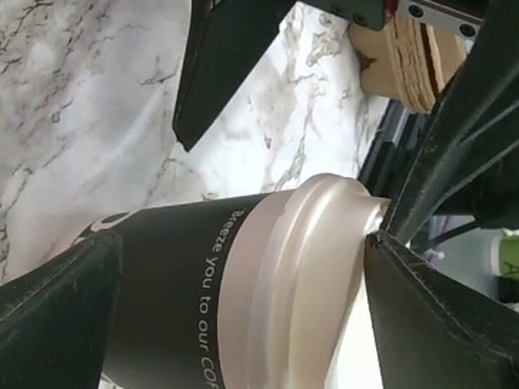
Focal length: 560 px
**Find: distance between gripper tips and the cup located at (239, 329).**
22 mm.

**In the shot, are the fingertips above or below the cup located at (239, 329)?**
Above.

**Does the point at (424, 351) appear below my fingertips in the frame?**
Yes.

